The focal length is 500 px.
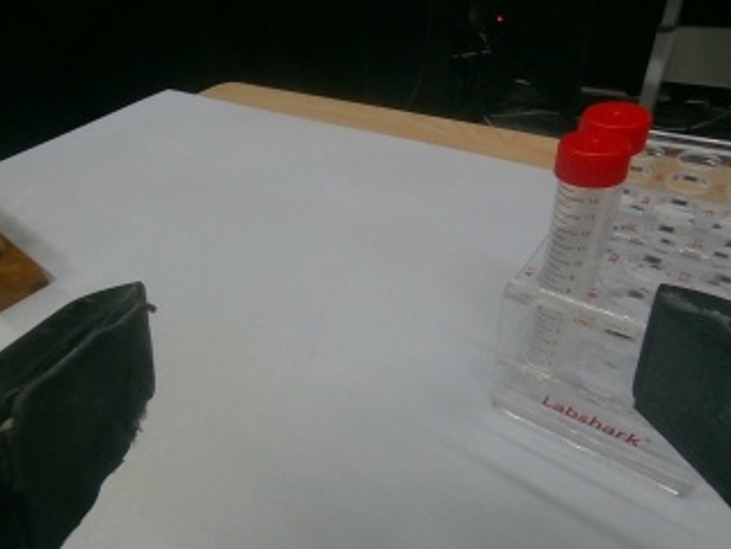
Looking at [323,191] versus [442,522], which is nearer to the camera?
[442,522]

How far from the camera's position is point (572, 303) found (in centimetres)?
17.6

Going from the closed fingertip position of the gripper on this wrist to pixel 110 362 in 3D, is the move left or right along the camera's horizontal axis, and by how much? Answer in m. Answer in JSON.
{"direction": "left", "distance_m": 0.040}

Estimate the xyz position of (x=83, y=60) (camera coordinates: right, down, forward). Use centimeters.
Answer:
(-61.6, -46.7, 104.7)

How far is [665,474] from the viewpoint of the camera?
0.641 feet

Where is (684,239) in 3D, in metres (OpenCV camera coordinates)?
(0.129, -0.014, 0.206)

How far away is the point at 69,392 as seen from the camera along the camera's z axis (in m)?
0.061

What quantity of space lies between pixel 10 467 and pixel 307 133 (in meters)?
0.468

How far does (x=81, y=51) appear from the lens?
1037 mm

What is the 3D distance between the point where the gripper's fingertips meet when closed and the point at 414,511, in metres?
0.123

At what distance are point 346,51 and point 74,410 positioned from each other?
1.657 m

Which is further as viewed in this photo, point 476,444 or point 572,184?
point 476,444

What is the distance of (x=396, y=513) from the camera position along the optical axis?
0.198 m

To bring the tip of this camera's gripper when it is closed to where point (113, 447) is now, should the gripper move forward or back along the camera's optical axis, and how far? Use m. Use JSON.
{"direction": "back", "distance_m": 0.042}

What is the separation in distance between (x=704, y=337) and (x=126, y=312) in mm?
86

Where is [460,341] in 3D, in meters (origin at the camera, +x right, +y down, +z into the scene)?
(0.050, 0.035, 0.264)

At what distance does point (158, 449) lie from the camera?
228 millimetres

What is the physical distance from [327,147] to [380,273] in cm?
19.4

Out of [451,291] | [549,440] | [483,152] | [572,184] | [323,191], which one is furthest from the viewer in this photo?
[483,152]

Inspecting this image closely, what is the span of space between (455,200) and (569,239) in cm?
20.7

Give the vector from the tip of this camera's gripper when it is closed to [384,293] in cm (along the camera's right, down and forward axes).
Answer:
(0.8, 0.5, 18.6)

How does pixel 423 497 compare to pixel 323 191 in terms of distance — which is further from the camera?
pixel 323 191

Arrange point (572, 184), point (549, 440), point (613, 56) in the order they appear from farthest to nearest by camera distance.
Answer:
1. point (613, 56)
2. point (549, 440)
3. point (572, 184)

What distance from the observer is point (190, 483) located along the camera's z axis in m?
0.213

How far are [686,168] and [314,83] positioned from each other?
1.546m

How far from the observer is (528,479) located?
0.205m

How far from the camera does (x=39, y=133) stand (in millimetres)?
993
